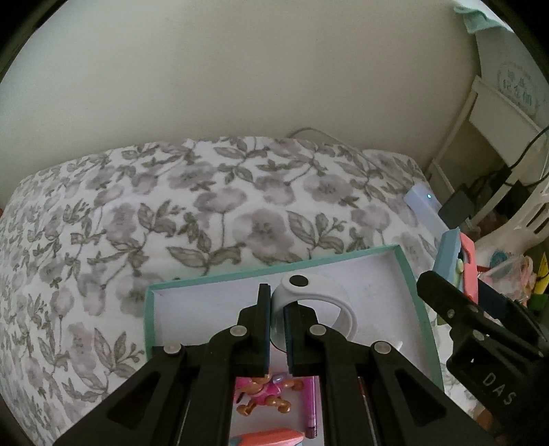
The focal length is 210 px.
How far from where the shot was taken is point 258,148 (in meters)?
0.342

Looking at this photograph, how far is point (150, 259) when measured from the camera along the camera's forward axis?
221 millimetres

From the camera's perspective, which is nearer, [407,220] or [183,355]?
[183,355]

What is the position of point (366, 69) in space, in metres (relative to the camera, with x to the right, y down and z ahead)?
(0.171, -0.308, 0.270)

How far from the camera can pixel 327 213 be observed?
278 millimetres

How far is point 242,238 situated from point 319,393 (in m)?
0.193

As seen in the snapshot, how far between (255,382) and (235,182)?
9.97 inches

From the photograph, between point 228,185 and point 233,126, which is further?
point 233,126

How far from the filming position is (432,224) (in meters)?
0.273

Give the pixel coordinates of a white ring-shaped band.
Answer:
(319, 302)

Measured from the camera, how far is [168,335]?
0.181 m

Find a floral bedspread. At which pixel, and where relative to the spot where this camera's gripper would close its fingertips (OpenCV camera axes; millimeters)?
(206, 206), offset (-89, -74, 140)

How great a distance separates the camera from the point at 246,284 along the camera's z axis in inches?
8.40

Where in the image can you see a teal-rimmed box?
(417, 292)

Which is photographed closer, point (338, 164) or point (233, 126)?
point (338, 164)

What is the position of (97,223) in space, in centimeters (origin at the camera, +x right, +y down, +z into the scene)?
(-27.5, -2.0, 24.3)

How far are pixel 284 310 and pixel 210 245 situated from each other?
0.167m

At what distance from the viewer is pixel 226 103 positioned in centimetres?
33.2

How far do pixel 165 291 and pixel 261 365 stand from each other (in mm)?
172

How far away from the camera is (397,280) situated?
0.228 m
